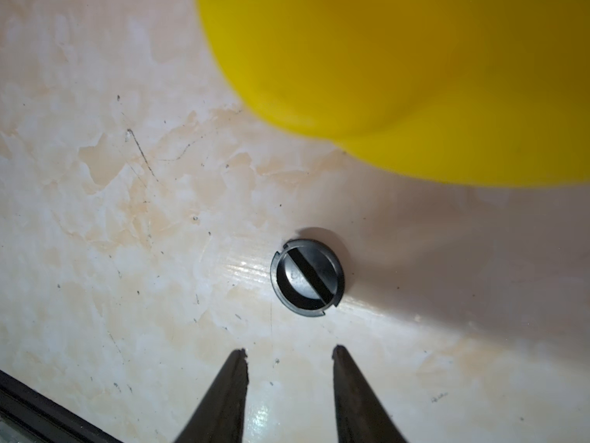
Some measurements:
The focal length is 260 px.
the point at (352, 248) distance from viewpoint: 5.0 inches
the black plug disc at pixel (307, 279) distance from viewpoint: 5.2 inches
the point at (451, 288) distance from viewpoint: 4.6 inches
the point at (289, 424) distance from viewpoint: 6.3 inches
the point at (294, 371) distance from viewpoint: 5.9 inches
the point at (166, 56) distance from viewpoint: 5.5 inches
